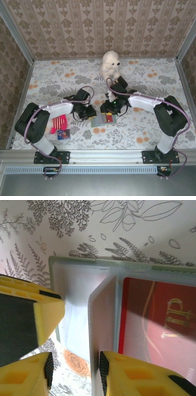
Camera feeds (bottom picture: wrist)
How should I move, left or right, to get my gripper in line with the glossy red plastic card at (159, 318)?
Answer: Right
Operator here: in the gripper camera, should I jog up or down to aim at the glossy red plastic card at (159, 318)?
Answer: Up
